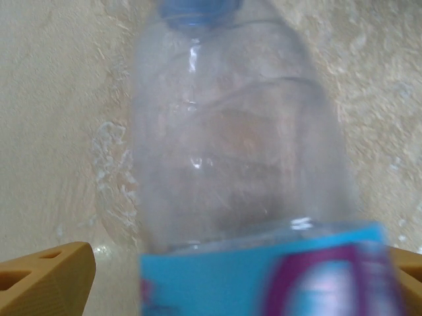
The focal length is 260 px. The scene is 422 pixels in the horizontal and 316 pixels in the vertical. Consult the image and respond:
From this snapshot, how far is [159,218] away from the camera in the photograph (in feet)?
0.370

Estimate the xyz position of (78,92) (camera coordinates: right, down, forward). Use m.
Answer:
(-0.064, -0.031, 0.125)

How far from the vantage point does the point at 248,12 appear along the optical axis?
0.346 feet

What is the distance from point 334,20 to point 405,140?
5.2 centimetres

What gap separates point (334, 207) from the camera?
0.313 ft

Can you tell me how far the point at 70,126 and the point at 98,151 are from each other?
0.067 ft

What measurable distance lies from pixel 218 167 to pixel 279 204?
29mm

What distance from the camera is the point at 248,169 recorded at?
104mm

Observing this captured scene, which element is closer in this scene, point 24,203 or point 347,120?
point 347,120

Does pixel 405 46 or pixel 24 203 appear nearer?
pixel 405 46

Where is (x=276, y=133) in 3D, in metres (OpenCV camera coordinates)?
(0.027, -0.009, 0.101)

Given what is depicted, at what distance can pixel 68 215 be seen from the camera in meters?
0.125

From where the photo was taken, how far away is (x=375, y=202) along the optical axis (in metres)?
0.092

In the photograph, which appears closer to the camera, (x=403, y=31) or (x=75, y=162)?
(x=403, y=31)

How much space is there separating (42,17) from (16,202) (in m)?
0.097

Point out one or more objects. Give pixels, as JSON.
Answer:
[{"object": "clear blue-labelled bottle", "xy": [231, 151]}]

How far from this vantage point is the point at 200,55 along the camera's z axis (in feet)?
0.362

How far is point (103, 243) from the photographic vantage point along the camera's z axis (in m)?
0.119
